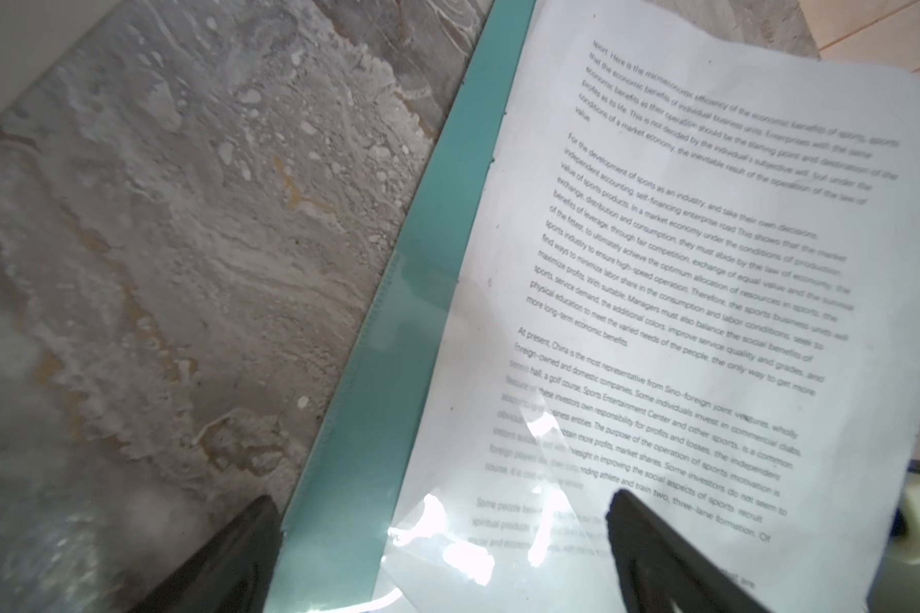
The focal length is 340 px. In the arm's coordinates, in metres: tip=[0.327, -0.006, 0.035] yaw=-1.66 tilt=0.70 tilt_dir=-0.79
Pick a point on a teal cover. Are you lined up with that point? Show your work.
Teal cover: pixel (341, 507)
Where the gripper would land if lowered straight down: (403, 477)
Offset right in the picture ≈ -0.021 m
Offset up in the picture ≈ -0.005 m
Picture right, in the arm's axes = (cos(yaw), sin(yaw)) = (cos(-1.66), sin(-1.66)) = (-0.089, -0.996)
Picture up, in the arm's axes = (-sin(yaw), cos(yaw)) = (0.996, -0.089)
Move = offset right · picture right + offset up · picture up = -0.021 · (-0.089, -0.996) + (-0.005) · (0.996, -0.089) = (-0.003, 0.021) m
Goal = tip + move = (0.327, -0.006) + (-0.003, 0.021) = (0.324, 0.015) m
Distance to move = √((-0.003)² + 0.021²) = 0.021 m
Lined up (within 0.02 m)? 0.021 ≥ 0.02, so no
